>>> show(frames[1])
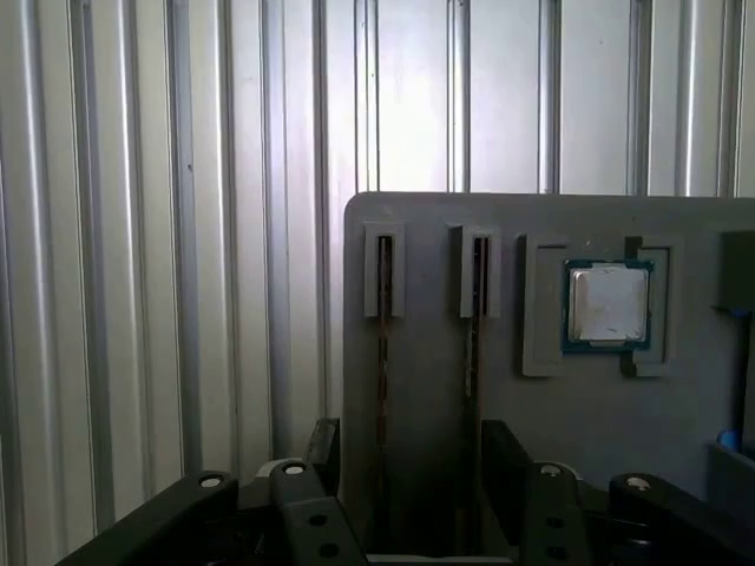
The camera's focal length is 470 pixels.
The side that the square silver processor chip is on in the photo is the right.
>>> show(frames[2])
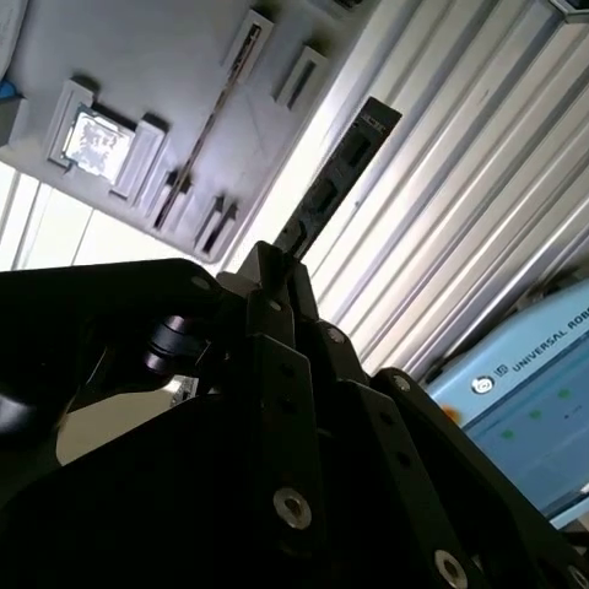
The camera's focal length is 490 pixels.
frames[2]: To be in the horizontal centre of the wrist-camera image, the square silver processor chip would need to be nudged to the right.
